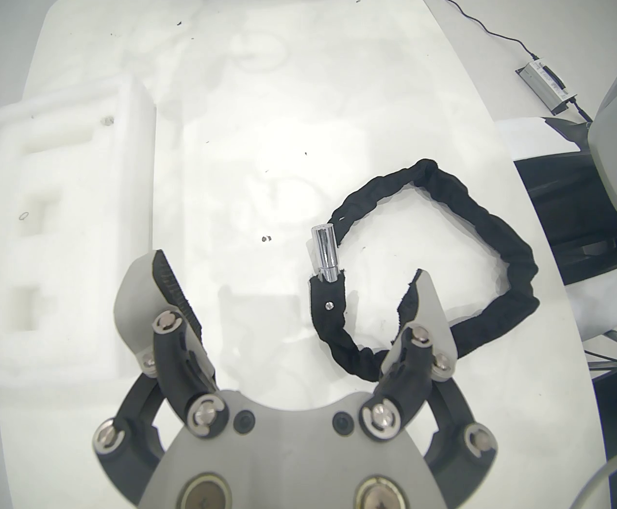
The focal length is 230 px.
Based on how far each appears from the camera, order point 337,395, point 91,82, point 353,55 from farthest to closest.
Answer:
point 353,55
point 91,82
point 337,395

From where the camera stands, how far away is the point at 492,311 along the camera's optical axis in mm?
211

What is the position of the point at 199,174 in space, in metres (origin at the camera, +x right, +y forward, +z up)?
(-0.118, 0.245, 0.087)

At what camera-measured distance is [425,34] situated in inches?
12.07

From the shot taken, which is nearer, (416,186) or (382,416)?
(382,416)

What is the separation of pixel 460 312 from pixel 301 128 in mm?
252

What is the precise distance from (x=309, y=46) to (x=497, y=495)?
1.711ft

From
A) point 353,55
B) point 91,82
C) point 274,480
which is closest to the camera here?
point 274,480

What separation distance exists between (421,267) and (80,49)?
1.779 feet

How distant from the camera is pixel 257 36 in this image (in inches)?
11.61

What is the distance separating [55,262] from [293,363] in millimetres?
236

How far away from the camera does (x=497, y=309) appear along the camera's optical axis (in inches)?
8.25

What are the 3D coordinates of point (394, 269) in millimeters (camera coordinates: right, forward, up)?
(83, 227, -14)

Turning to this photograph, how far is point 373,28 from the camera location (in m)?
0.30

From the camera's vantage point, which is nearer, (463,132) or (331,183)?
(331,183)

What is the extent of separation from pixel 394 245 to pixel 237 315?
0.17m

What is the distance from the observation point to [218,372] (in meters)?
0.20

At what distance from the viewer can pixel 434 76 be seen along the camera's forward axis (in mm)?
290

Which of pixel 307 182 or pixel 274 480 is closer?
pixel 274 480

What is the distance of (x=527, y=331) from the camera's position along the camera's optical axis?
0.713ft

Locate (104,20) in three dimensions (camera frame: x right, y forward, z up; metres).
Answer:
(-0.310, 0.298, 0.359)

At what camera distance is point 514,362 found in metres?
0.21

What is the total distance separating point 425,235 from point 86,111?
1.255 feet
